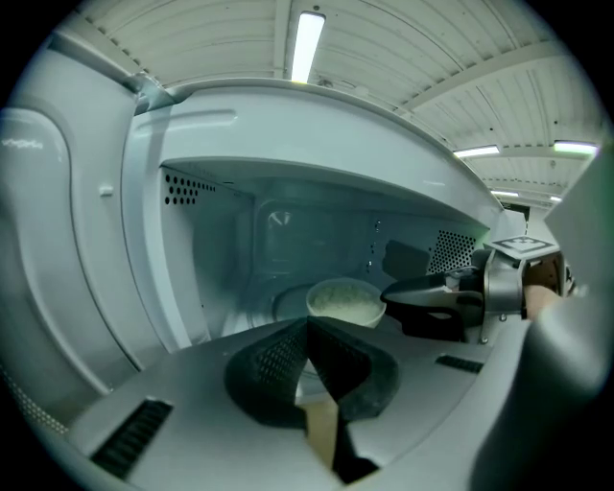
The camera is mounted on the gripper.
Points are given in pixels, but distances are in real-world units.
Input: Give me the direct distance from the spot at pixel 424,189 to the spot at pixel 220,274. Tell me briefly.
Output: ~19.0 centimetres
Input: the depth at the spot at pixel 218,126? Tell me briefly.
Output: The camera is 4.1 centimetres from the spot at pixel 218,126.
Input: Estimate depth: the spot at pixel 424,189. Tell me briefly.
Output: Maybe 6.5 centimetres.
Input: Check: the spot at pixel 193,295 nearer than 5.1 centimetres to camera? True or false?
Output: False.
